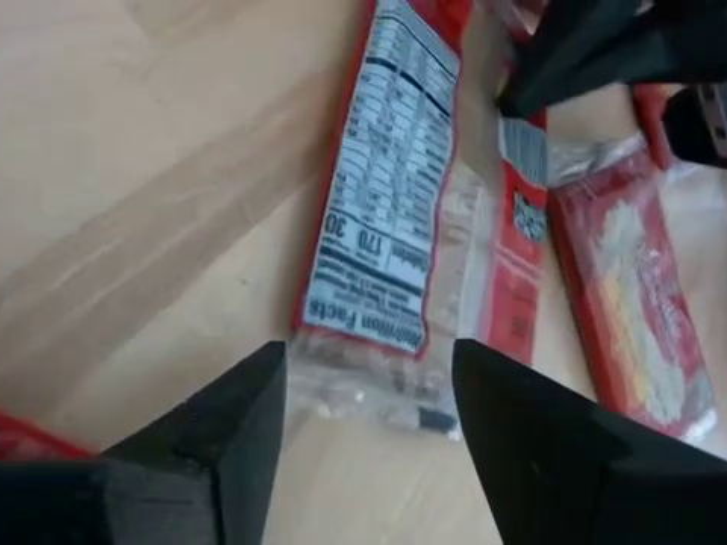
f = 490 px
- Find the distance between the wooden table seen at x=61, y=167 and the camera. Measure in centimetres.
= 9.8
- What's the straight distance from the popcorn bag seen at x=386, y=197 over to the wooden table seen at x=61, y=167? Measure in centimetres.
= 8.8
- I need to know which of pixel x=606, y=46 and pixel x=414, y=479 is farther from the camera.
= pixel x=606, y=46
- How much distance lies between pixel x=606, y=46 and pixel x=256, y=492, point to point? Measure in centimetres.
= 20.0
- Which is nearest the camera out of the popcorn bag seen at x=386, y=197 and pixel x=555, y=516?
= pixel x=555, y=516
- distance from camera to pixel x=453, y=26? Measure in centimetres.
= 18.2
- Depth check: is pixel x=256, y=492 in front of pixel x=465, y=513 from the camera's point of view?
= yes
